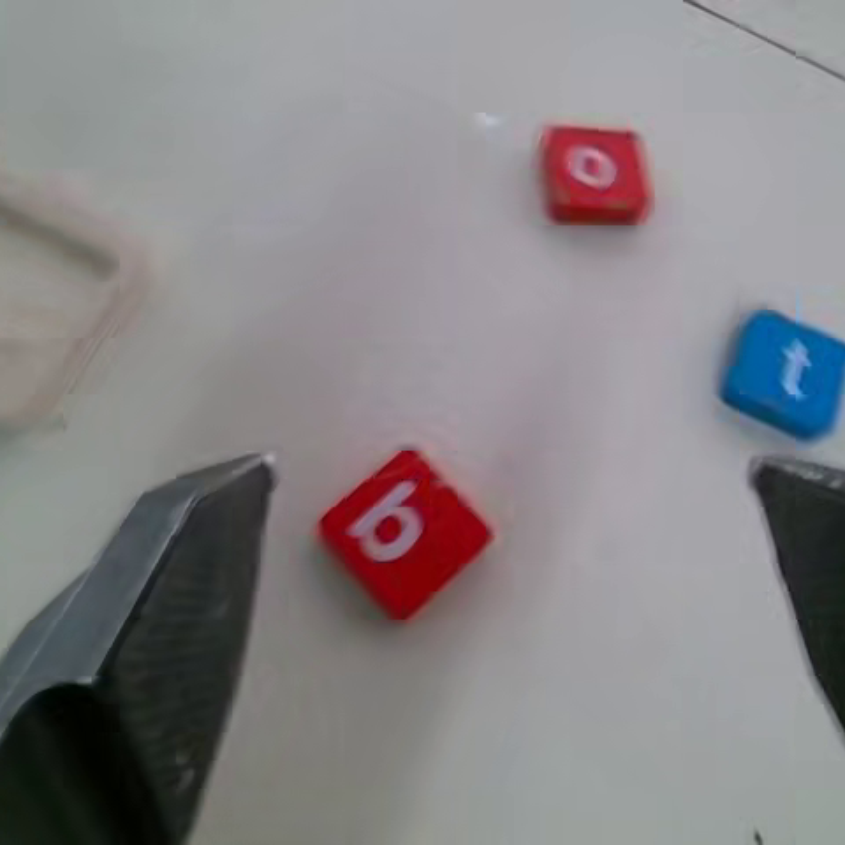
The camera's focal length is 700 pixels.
grip width for the red block at 405,532 (centimetres): 3.1
